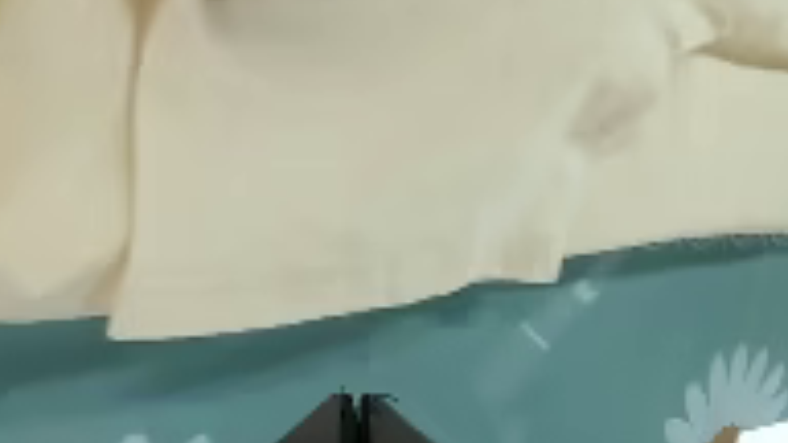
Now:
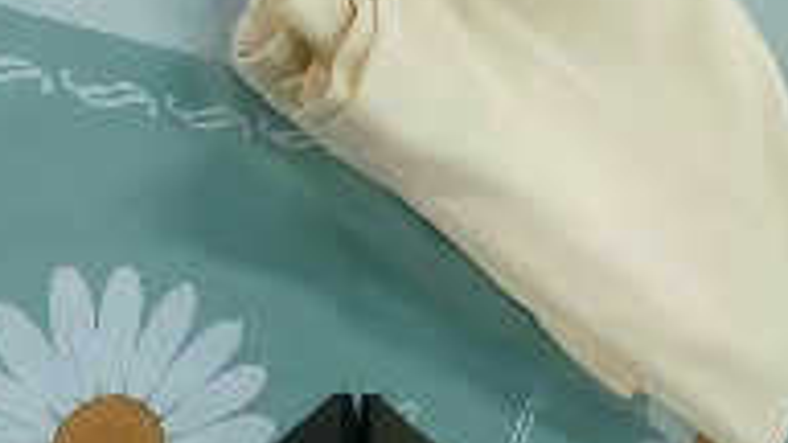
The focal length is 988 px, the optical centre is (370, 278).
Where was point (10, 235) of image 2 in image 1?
out of view
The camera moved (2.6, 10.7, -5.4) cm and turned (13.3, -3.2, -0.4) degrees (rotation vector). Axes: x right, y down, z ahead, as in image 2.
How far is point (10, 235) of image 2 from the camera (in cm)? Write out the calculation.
Same point in image 1: out of view, so can't triangulate
Depth ~ 29.0 cm
